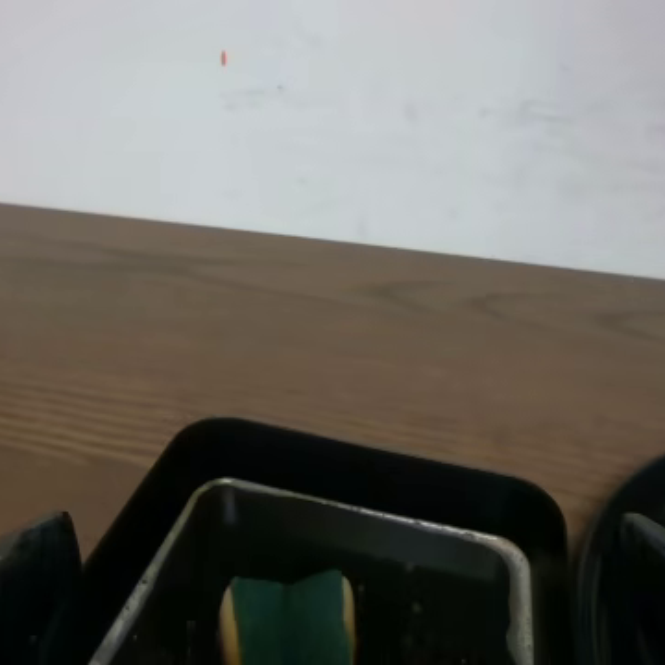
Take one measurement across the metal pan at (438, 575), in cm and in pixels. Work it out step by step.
True span ≈ 17.9 cm
Edge pixels: (146, 571), (529, 571)
Span in pixels = 529 - 146 = 383 px
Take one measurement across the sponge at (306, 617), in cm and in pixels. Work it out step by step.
True span ≈ 5.3 cm
Edge pixels: (220, 617), (353, 617)
Span in pixels = 353 - 220 = 133 px
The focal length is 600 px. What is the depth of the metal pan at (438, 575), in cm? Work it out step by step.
Depth = focal length × true span / span in pixels = 600 × 17.9 / 383 = 28.0 cm
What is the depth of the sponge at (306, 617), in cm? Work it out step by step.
Depth = focal length × true span / span in pixels = 600 × 5.3 / 133 = 23.9 cm
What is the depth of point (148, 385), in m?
0.40
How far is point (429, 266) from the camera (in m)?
0.59
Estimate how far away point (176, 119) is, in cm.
58.3
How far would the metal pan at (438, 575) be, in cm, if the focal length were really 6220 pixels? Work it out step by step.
Depth = focal length × true span / span in pixels = 6220 × 17.9 / 383 = 290.7 cm
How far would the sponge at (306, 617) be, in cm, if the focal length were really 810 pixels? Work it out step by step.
Depth = focal length × true span / span in pixels = 810 × 5.3 / 133 = 32.3 cm
